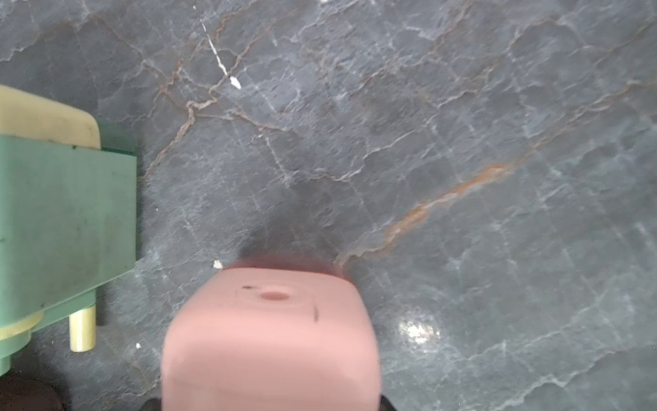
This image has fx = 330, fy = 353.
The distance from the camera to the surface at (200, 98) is 14.5 cm.
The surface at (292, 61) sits 14.6 cm from the camera.
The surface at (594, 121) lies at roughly 15.3 cm from the camera.
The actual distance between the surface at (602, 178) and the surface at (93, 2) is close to 22.9 cm.
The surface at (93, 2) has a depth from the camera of 14.1 cm.
